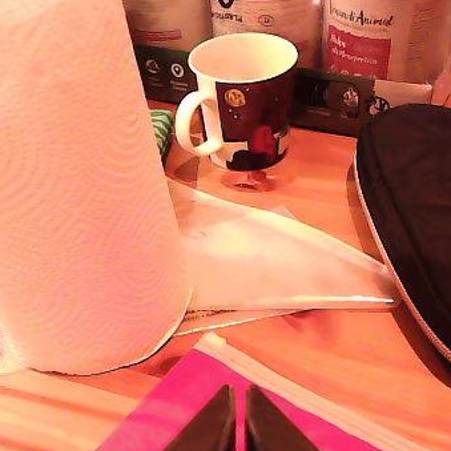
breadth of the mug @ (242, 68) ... 8 centimetres
